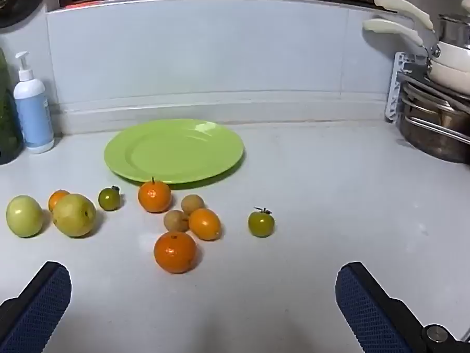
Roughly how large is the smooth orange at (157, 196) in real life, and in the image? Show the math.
Physical size ≈ 4.0 cm
Endpoints: (138, 196), (171, 196)
Size in the image = 171 − 138 = 33 px
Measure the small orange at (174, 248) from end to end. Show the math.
Physical size ≈ 4.0 cm
Endpoints: (174, 232), (174, 273)
Size in the image = 273 − 232 = 41 px
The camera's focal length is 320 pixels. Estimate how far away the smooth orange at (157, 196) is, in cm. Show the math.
Distance from the camera = focal length × physical size / size in the image = 320 × 4.0 / 33 = 38.8 cm
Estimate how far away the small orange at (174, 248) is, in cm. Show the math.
Distance from the camera = focal length × physical size / size in the image = 320 × 4.0 / 41 = 31.2 cm
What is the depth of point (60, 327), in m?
0.245
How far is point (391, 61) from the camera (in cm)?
61.5
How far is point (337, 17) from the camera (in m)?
0.561
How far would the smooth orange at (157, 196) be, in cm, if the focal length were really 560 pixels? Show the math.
Distance from the camera = focal length × physical size / size in the image = 560 × 4.0 / 33 = 67.9 cm
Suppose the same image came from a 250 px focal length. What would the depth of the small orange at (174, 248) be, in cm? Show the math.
Distance from the camera = focal length × physical size / size in the image = 250 × 4.0 / 41 = 24.4 cm
